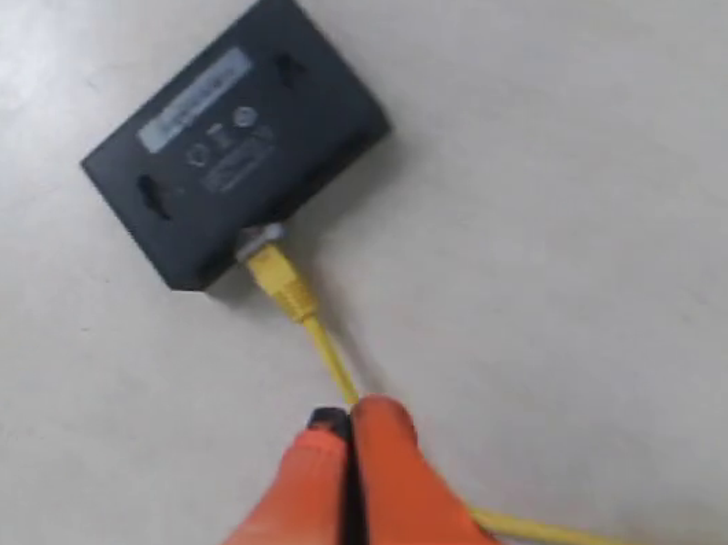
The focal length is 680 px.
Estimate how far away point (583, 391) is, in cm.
20.2
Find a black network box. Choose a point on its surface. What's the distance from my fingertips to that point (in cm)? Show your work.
Where the fingertips would meet: pixel (355, 466), depth: about 12.0 cm
Black network box: pixel (235, 136), depth: about 20.3 cm
Forward = object depth - fingertip depth = 20.3 - 12.0 = 8.3 cm
Right of the fingertips: about -3.5 cm
Down from the fingertips: about -7.6 cm
Straight-line distance = sqrt(forward^2 + right^2 + down^2) = sqrt(8.3^2 + (-3.5)^2 + (-7.6)^2) = 11.8 cm
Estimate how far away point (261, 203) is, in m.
0.200
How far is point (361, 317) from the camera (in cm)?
21.8
